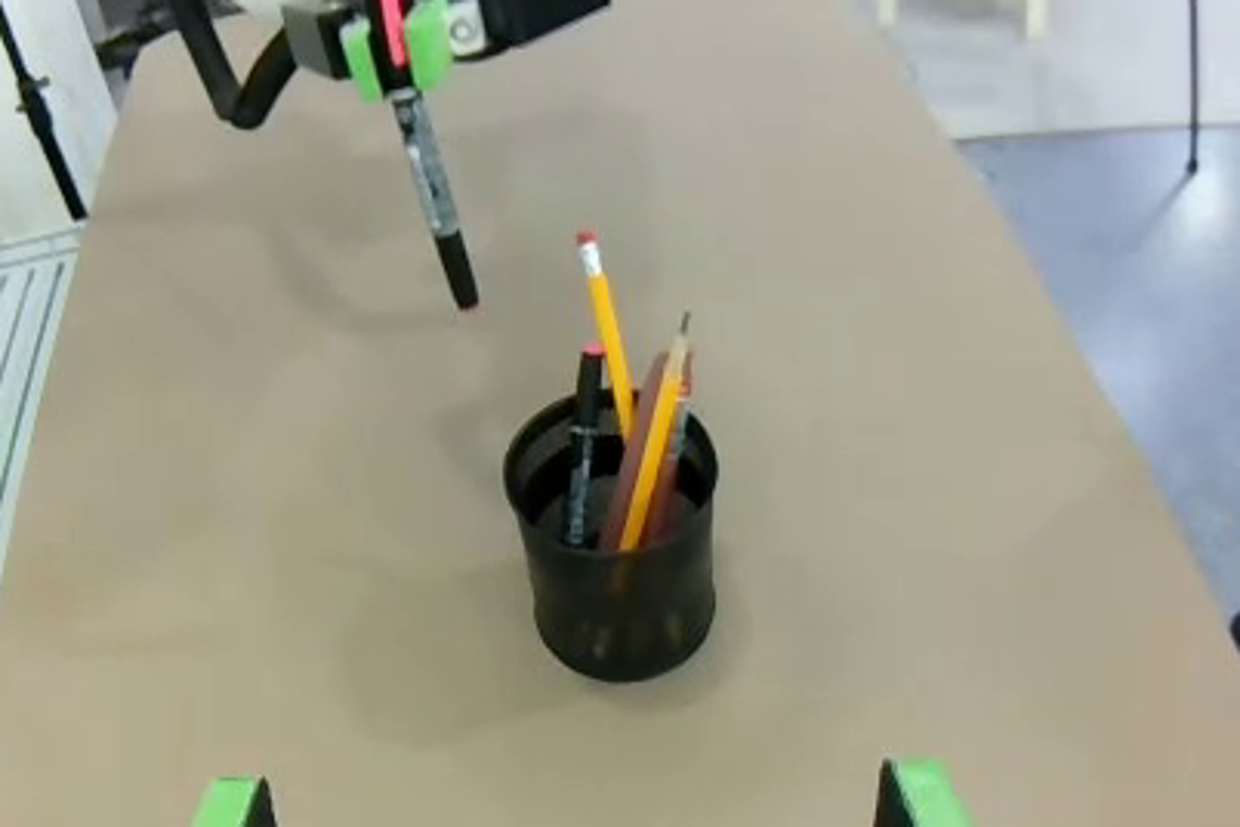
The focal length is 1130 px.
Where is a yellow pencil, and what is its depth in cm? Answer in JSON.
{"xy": [609, 328], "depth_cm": 43.4}
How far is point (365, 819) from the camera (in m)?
0.452
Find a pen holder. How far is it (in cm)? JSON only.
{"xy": [624, 618], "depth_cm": 44.4}
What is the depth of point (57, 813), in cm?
46.2
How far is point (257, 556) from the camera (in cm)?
54.4
